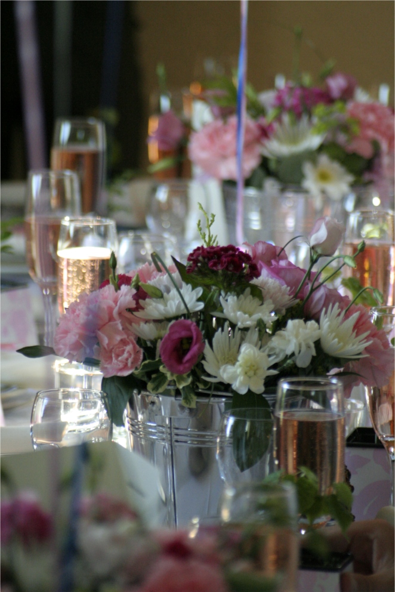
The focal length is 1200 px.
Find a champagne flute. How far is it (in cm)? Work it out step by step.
Location: (46, 232)
Opposite edges: (45, 344), (51, 171)
Apparent size = √((51 - 45)² + (344 - 171)²) = 173 px
Real size ≈ 18.6 cm
Distance = focal length · real size / apparent size = 1200 · 18.6 / 173 = 129.0 cm
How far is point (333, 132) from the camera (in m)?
1.581
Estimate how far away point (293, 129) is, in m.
1.569
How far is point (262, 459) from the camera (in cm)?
80.9
